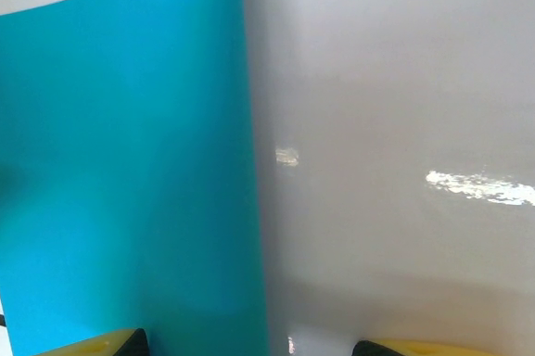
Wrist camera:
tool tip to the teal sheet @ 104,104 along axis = 0.013 metres
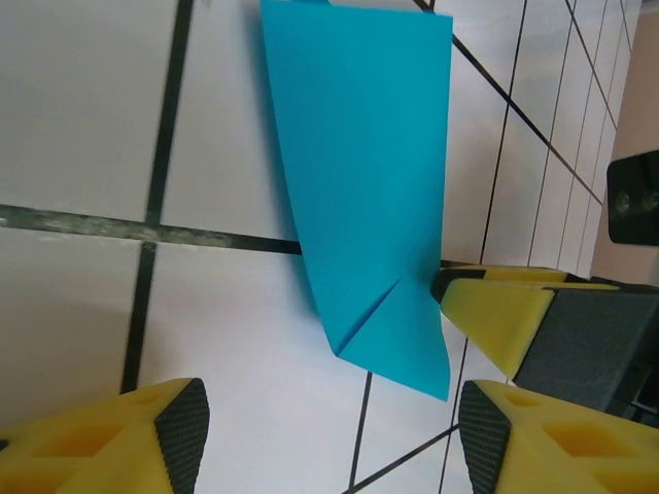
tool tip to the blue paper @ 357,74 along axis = 0.072 metres
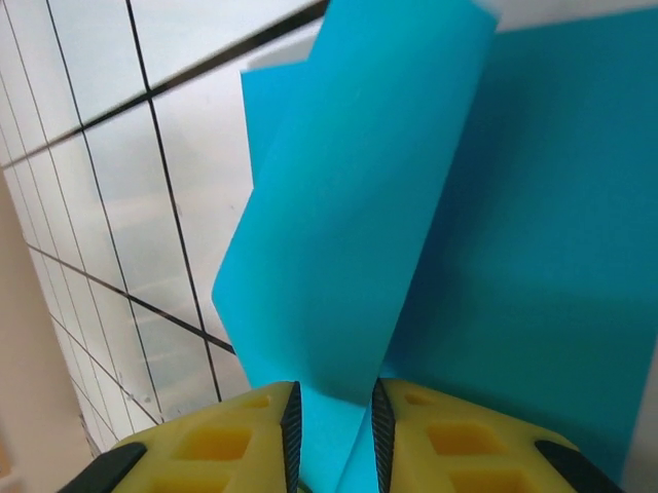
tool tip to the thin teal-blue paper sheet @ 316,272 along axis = 0.007 metres
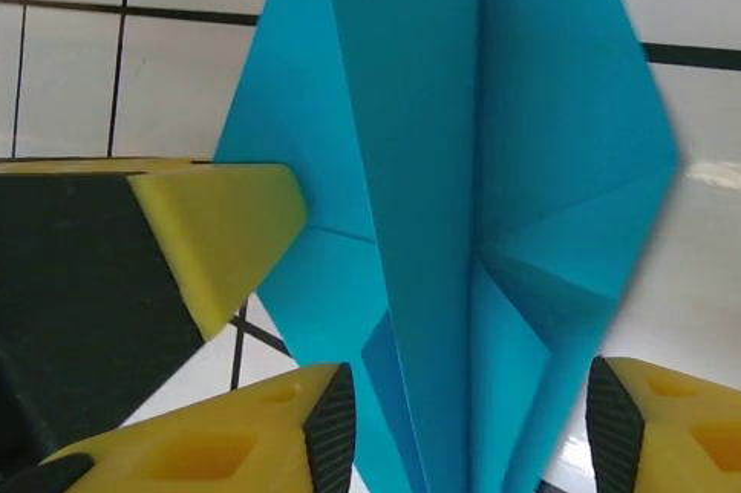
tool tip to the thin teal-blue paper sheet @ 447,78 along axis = 0.052 metres
